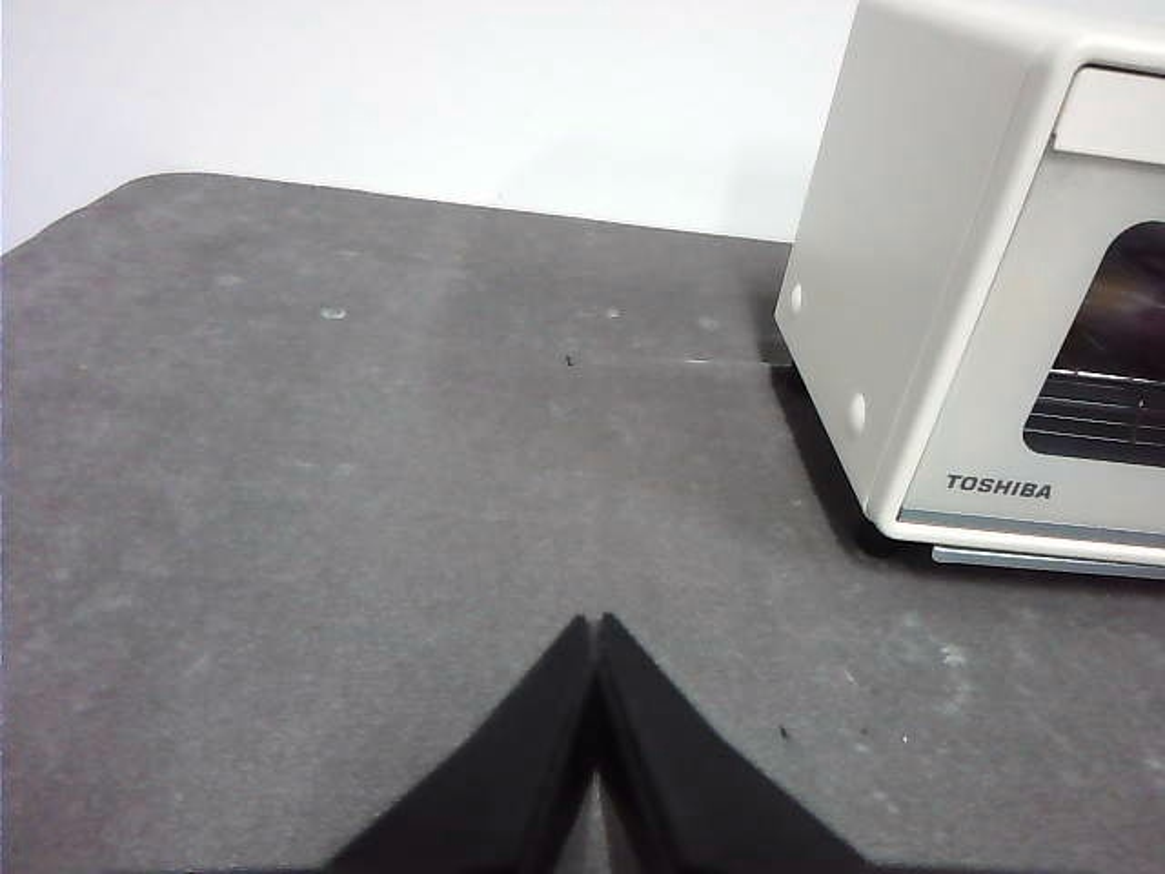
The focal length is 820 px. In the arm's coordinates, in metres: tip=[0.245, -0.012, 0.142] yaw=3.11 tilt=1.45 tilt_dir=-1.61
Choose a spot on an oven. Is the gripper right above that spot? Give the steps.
Oven: pixel (983, 274)
Going straight down, the gripper lands: below the image
Offset right in the image ≈ 0.123 m
Offset up in the image ≈ 0.168 m
Image right, in the arm's axes = (cos(yaw), sin(yaw)) = (cos(3.11), sin(3.11)) = (-1.000, 0.032)
Image up, in the arm's axes = (-sin(yaw), cos(yaw)) = (-0.032, -1.000)
Move = offset right · image right + offset up · image up = 0.123 · (-1.000, 0.032) + 0.168 · (-0.032, -1.000) = (-0.128, -0.164) m
Target = tip + move = (0.245, -0.012) + (-0.128, -0.164) = (0.117, -0.176) m
Distance to move = √((-0.128)² + (-0.164)²) = 0.208 m
Lined up (within 0.02 m)? 0.208 ≥ 0.02, so no
